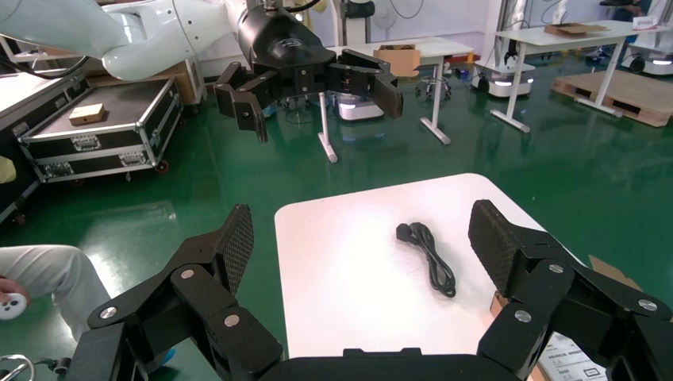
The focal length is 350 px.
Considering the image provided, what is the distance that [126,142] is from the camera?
2.255 metres

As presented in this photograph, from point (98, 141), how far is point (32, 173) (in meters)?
0.481

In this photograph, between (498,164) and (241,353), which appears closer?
(241,353)

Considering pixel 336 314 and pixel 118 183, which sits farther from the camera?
pixel 118 183

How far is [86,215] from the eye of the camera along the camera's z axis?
2.183 meters

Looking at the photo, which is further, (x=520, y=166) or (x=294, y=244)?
(x=520, y=166)

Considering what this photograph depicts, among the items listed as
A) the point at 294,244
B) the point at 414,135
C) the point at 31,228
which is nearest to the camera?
the point at 294,244

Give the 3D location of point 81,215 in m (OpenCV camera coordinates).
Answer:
(-1.642, 0.135, 2.186)

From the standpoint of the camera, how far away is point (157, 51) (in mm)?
568

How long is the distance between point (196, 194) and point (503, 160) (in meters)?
2.174

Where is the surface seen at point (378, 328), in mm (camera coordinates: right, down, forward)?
(66, 221, 571)

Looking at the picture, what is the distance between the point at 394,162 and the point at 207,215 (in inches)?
53.04

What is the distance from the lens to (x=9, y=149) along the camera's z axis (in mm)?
2077

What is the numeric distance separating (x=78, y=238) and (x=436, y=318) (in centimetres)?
219.6

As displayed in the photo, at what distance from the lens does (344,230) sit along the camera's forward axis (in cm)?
78.6

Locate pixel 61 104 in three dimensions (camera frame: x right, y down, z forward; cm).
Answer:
(-211.1, -68.5, 260.7)

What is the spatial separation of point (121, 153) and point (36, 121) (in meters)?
0.634

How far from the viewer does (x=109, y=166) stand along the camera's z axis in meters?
2.320

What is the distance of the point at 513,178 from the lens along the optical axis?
7.522ft

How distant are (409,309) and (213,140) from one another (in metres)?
2.804

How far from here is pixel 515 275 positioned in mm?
116

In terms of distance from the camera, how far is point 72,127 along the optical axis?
225.3 centimetres

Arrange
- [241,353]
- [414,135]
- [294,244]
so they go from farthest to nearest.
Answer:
[414,135] > [294,244] > [241,353]
